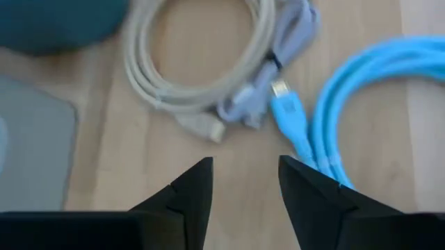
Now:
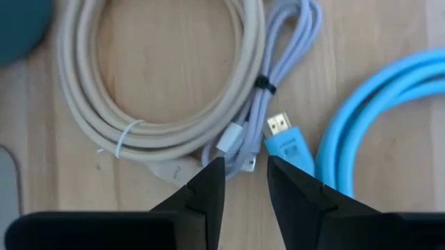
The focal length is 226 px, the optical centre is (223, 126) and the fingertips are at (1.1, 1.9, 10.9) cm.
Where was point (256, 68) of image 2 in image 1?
[266, 46]
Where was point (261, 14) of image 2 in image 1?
[271, 6]
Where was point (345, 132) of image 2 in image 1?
[331, 98]
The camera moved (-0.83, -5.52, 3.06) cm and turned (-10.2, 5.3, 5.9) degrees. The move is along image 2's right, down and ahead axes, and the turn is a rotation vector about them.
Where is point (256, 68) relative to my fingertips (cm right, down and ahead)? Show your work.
Match in image 1: (266, 46)
Lens distortion: small
With the camera's turn undone = (266, 46) rotated by (10.2, -5.3, -5.9) degrees = (236, -5)
Shift in y = -5 - 68 = -73 px
Pixels from centre = -5 - 126 = -131 px
Depth = (focal length * move down - pixels from centre * move ahead) / shift = (226 * (-5.52) - (-131) * 3.06) / (-73) = (-1247.52 - (-400.86)) / (-73) = -846.66 / (-73) = 11.6 cm
Right of the camera = (x - centre x) * depth / focal length = (256 - 223) * 11.6 / 226 = 1.7 cm
Down from the camera = (y - centre y) * depth / focal length = (68 - 126) * 11.6 / 226 = -3.0 cm
From the fingertips = (right, down, depth) - fingertips = (1.7, -3.0, 11.6) - (1.1, 1.9, 10.9) = (0.6, -4.9, 0.7) cm
If I closed now, would that point be between the fingertips? no
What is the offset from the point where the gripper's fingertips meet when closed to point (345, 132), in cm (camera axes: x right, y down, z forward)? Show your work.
Match in image 1: (331, 98)
Lens distortion: small
With the camera's turn undone = (331, 98) rotated by (10.2, -5.3, -5.9) degrees = (305, 48)
Shift in y = 48 - 132 = -84 px
Pixels from centre = 48 - 126 = -78 px
Depth = (focal length * move down - pixels from centre * move ahead) / shift = (226 * (-5.52) - (-78) * 3.06) / (-84) = (-1247.52 - (-238.68)) / (-84) = -1008.84 / (-84) = 12.0 cm
Right of the camera = (x - centre x) * depth / focal length = (345 - 223) * 12.0 / 226 = 6.5 cm
Down from the camera = (y - centre y) * depth / focal length = (132 - 126) * 12.0 / 226 = 0.3 cm
From the fingertips = (right, down, depth) - fingertips = (6.5, 0.3, 12.0) - (1.1, 1.9, 10.9) = (5.4, -1.6, 1.1) cm
If I closed now, would that point be between the fingertips? no
